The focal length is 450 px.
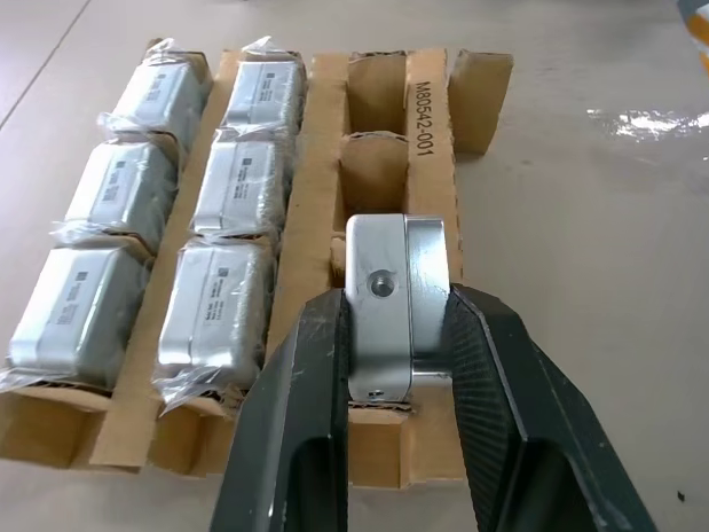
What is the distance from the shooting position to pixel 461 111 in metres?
0.200

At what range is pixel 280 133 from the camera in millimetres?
165

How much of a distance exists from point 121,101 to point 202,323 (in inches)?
4.24

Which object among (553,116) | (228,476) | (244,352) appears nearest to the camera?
(228,476)

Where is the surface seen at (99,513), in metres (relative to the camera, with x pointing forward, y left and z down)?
(0.141, 0.082, 0.080)

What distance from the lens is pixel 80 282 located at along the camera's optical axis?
13.4cm

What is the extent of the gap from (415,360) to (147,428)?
8.1cm

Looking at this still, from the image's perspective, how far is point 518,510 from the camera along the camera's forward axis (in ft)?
0.211

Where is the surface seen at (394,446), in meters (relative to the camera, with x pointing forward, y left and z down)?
(0.137, -0.012, 0.055)

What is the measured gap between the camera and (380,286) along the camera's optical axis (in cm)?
9.9

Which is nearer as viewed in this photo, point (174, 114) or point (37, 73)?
point (174, 114)

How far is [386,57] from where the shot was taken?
0.620 ft

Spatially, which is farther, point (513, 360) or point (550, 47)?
point (550, 47)

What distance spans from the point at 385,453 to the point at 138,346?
8.3cm

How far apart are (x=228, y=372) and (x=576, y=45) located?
0.261 meters

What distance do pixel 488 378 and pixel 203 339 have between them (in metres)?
0.081

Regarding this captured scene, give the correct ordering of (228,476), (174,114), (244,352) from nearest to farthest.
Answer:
(228,476)
(244,352)
(174,114)

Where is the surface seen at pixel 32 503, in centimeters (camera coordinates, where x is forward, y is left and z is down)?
(14.4, 10.6, 7.8)

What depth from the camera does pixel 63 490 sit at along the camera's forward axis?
0.479ft

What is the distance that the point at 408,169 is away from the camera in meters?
0.171

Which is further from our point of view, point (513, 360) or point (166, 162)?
point (166, 162)

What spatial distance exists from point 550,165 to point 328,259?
123 mm

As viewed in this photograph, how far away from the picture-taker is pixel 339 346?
0.250 feet
